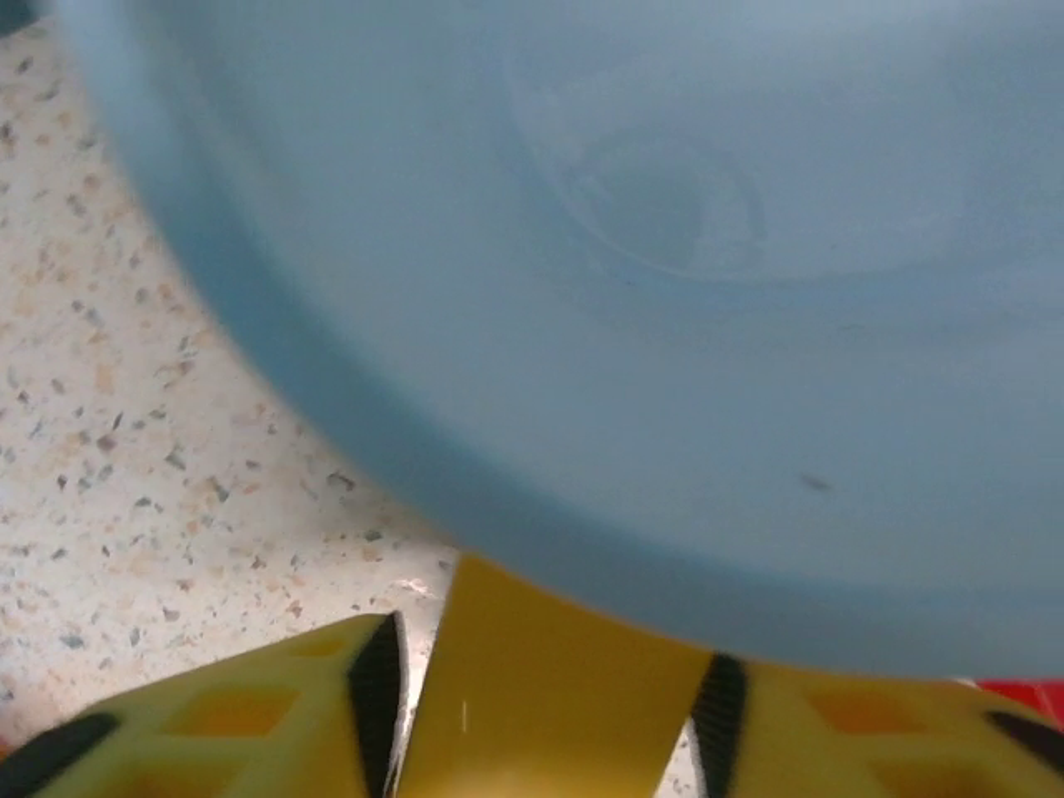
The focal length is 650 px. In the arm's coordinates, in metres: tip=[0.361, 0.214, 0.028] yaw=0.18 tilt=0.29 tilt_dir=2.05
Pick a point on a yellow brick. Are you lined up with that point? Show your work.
Yellow brick: at (557, 665)
Spot straight below the gripper: (544, 647)
Gap right in the image: about 0.003 m
Gap up in the image: about 0.006 m (as if seen from straight overhead; perspective puts the point's pixel below the landing spot)
Image right, in the arm's axes = (cos(yaw), sin(yaw)) = (cos(0.18), sin(0.18)) = (0.984, 0.179)
Image up, in the arm's axes = (-sin(yaw), cos(yaw)) = (-0.179, 0.984)
Move = gap right * image right + gap up * image up = 0.003 * (0.984, 0.179) + 0.006 * (-0.179, 0.984) = (0.002, 0.006) m
New position = tip + move = (0.361, 0.214) + (0.002, 0.006) = (0.363, 0.220) m
Distance to move = sqrt(0.002^2 + 0.006^2) = 0.006 m
Lined up (within 0.02 m)? 0.006 < 0.02, so yes
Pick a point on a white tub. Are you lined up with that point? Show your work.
White tub: at (667, 251)
Spot straight below the gripper: (544, 647)
Gap right in the image: about 0.017 m
Gap up in the image: about 0.055 m
Image right, in the arm's axes = (cos(yaw), sin(yaw)) = (cos(0.18), sin(0.18)) = (0.984, 0.179)
Image up, in the arm's axes = (-sin(yaw), cos(yaw)) = (-0.179, 0.984)
Move = gap right * image right + gap up * image up = 0.017 * (0.984, 0.179) + 0.055 * (-0.179, 0.984) = (0.007, 0.057) m
New position = tip + move = (0.361, 0.214) + (0.007, 0.057) = (0.368, 0.271) m
Distance to move = sqrt(0.007^2 + 0.057^2) = 0.057 m
Lined up (within 0.02 m)? 0.057 >= 0.02, so no
